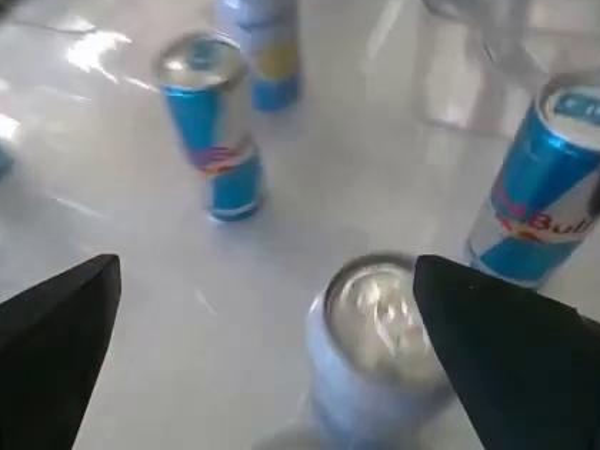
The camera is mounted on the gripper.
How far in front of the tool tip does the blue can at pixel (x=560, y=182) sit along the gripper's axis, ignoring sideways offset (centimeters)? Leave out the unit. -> 10.2
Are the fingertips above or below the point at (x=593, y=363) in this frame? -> above
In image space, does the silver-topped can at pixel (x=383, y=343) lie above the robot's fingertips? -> no
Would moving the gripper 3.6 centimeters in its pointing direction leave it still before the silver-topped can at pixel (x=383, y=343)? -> yes
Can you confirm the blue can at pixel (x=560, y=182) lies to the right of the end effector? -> yes
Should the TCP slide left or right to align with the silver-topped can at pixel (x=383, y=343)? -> right
